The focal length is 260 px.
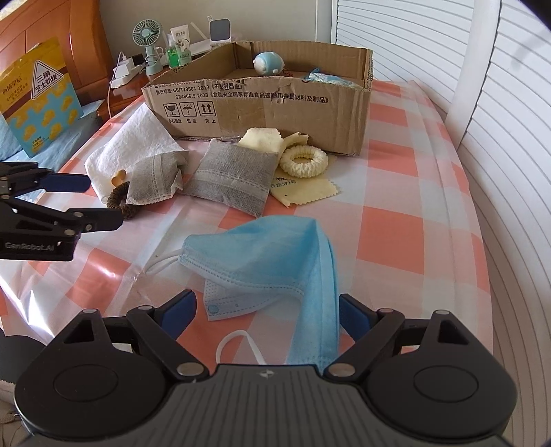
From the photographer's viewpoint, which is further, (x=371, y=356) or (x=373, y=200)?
(x=373, y=200)

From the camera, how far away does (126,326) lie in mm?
82

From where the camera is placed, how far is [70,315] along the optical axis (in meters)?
0.160

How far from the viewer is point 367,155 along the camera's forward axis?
24.8 cm

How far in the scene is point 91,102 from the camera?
2.175 ft

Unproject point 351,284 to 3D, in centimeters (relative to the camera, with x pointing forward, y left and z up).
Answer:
(16.6, -5.6, -3.3)

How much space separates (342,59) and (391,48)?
0.257 m

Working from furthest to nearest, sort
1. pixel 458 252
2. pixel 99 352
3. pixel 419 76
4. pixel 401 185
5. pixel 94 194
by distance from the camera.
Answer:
pixel 419 76 > pixel 94 194 > pixel 401 185 > pixel 458 252 > pixel 99 352

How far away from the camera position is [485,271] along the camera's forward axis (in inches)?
6.36

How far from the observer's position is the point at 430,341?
0.068m

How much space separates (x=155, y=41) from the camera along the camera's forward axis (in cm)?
59.8

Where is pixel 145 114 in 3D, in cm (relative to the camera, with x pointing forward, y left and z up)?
(26.1, 15.0, 14.6)

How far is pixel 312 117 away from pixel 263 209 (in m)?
0.099

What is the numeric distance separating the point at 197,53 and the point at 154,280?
2.767 feet

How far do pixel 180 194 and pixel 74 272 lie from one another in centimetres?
12.9

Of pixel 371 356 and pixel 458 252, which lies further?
pixel 458 252

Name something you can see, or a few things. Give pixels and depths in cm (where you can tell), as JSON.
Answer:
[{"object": "cardboard box", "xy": [261, 106], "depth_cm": 22.5}, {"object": "crumpled blue face mask", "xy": [275, 254]}]

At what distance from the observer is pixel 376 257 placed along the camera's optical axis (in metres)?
0.178
